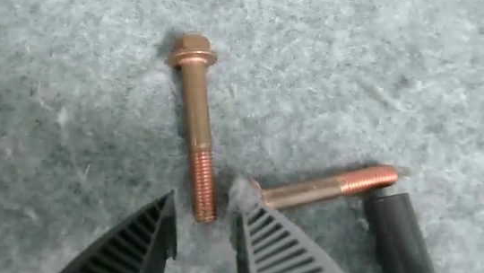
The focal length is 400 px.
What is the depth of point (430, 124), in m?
0.19
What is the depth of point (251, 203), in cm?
12.5
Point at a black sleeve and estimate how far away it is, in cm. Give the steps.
Position in the image: (400, 238)
Edge pixels: (376, 244), (419, 230)
Apparent size = √((419 - 376)² + (244 - 230)²) = 45 px
Physical size ≈ 1.8 cm
Distance = focal length × physical size / apparent size = 400 × 1.8 / 45 = 16.0 cm
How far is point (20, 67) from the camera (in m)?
0.16
